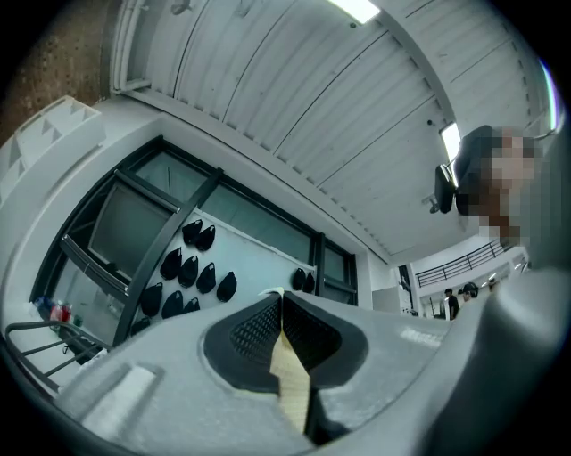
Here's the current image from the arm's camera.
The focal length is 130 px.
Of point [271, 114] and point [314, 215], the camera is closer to point [271, 114].
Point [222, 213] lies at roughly 4.6 ft from the camera.
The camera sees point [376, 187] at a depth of 5.2 ft.
